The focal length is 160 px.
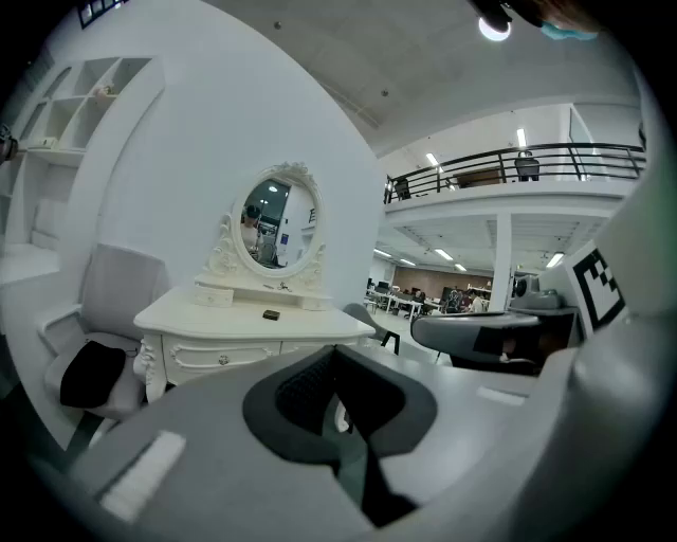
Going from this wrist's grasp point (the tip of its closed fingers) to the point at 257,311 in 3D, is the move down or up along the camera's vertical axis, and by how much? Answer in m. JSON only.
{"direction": "down", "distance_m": 0.115}

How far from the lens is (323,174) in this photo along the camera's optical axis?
32.79 inches

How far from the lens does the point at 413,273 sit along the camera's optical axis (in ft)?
17.327

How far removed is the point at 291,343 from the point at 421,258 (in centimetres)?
519.6

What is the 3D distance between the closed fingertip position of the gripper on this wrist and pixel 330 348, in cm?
1.6

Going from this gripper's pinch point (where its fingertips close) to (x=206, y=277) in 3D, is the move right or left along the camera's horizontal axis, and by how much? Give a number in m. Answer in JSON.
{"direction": "left", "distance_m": 0.528}

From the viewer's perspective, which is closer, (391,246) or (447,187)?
(447,187)

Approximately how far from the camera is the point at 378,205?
3.712ft

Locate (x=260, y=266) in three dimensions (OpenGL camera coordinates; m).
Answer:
(-0.355, 0.021, -0.710)

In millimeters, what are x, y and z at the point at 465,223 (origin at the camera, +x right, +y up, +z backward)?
(2512, 908, -2541)

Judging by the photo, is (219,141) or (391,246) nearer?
(219,141)

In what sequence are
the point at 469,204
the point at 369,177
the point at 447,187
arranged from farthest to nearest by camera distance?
1. the point at 447,187
2. the point at 469,204
3. the point at 369,177

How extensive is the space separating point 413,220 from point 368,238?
2.692 meters

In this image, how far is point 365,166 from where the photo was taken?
101.4 centimetres

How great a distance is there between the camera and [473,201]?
80.51 inches

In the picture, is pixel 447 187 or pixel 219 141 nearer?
pixel 219 141

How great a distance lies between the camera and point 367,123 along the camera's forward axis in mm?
3325

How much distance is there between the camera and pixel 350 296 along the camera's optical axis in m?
1.070

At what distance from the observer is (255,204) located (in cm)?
68.8

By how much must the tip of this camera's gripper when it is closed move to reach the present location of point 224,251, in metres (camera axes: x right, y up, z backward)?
(-0.488, 0.136, -0.496)

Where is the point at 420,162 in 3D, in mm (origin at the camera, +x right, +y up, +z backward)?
(2229, 2872, -3480)

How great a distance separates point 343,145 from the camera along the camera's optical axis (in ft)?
2.891

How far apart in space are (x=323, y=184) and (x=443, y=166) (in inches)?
137.46

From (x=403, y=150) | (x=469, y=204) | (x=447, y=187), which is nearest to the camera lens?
(x=469, y=204)

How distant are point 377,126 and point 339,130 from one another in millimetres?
3948

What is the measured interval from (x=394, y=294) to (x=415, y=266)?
122.4 centimetres

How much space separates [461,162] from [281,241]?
388.2 centimetres
